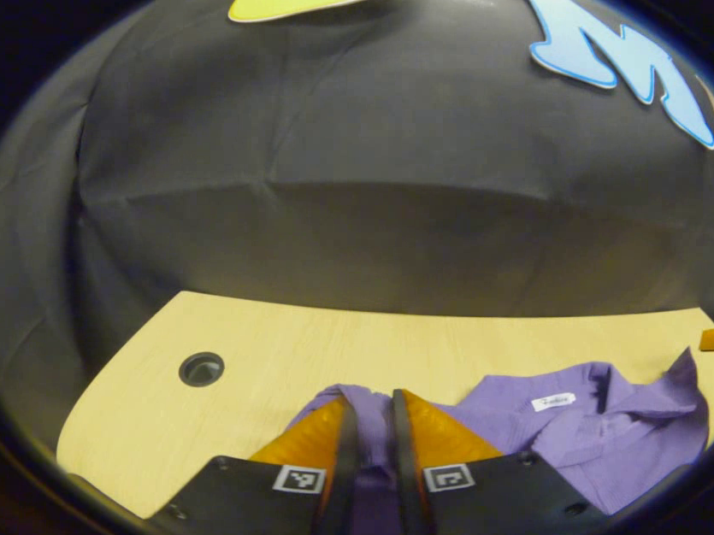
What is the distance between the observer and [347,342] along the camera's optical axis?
0.310 meters

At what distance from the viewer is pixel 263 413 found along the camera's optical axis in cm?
21.1

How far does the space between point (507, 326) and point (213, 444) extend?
0.392 metres

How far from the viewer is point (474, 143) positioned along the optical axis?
9.55 inches

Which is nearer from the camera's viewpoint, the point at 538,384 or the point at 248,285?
the point at 538,384

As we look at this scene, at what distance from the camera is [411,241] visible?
1.027ft

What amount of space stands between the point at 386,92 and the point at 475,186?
15.4 centimetres

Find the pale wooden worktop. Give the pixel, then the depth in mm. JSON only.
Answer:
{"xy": [271, 343], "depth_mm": 301}

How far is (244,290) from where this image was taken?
39.6 centimetres

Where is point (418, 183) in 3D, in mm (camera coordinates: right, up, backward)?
(65, 103, -277)

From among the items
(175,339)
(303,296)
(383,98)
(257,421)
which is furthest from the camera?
(303,296)

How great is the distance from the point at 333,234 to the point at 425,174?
0.434ft

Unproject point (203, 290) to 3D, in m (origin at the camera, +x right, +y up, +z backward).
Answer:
(-0.268, -0.043, -0.420)

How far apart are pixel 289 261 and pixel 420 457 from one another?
1.043 feet

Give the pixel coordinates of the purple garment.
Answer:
(579, 437)

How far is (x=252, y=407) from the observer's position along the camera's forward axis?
0.706 ft

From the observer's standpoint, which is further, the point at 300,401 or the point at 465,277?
the point at 465,277

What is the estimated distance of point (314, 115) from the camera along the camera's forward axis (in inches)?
10.34

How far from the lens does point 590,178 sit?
22.1 centimetres
